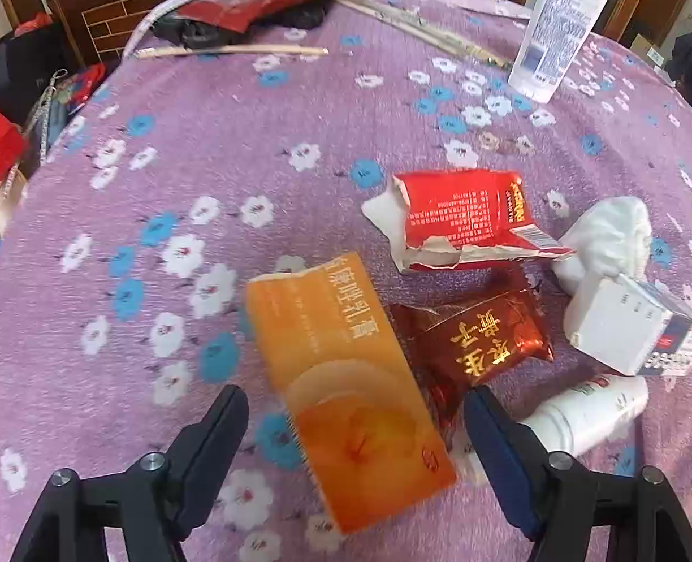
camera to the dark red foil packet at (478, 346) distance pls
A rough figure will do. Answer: about 12 centimetres
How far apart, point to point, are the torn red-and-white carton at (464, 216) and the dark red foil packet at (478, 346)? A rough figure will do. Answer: about 7 centimetres
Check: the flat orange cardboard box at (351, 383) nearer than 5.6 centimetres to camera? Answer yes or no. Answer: no
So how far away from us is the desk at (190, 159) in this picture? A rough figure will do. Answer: about 19 centimetres
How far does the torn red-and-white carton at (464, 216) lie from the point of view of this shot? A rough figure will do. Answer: about 17 centimetres
